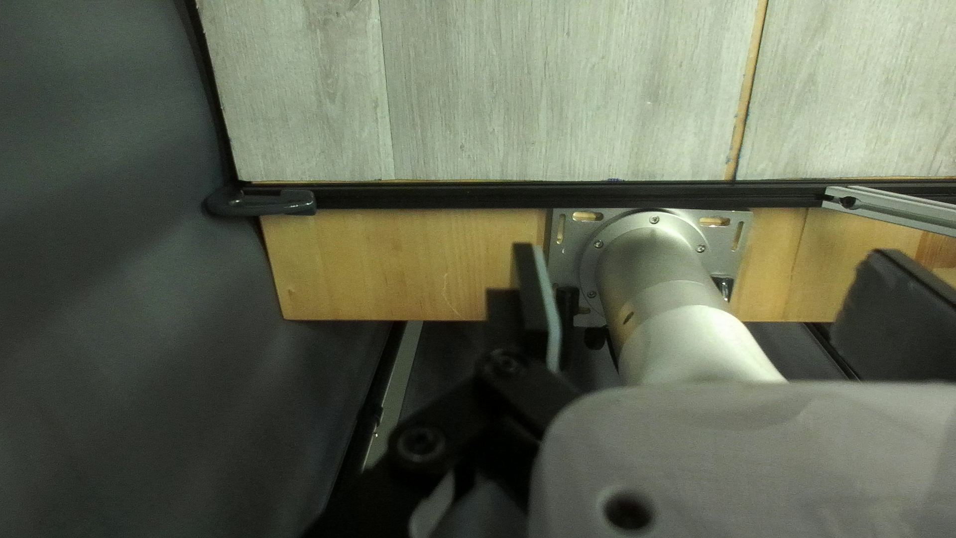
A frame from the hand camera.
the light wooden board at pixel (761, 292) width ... 5.0 centimetres
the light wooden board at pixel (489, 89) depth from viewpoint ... 46.0 centimetres
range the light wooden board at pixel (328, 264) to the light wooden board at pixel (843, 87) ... 48.9 centimetres
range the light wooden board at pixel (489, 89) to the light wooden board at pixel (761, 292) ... 33.4 centimetres
